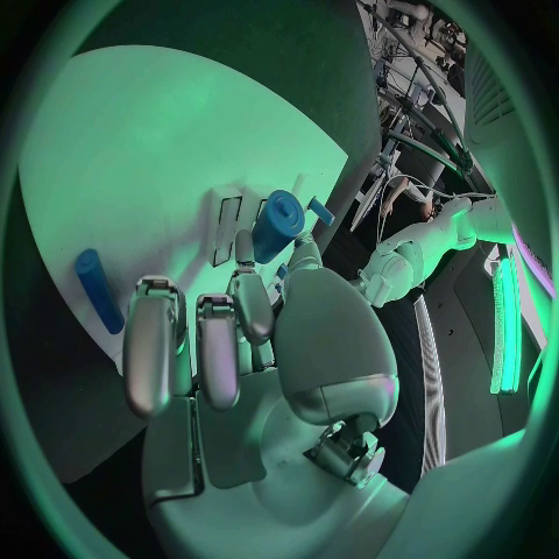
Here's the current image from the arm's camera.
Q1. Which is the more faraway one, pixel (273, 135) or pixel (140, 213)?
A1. pixel (273, 135)

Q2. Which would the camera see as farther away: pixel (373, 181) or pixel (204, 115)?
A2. pixel (373, 181)

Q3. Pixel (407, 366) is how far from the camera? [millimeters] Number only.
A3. 1273

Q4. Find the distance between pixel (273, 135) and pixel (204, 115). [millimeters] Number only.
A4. 64

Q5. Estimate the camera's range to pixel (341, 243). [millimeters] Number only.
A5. 1953

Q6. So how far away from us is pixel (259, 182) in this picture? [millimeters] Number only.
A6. 134

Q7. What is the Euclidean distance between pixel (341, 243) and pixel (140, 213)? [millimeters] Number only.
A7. 2142

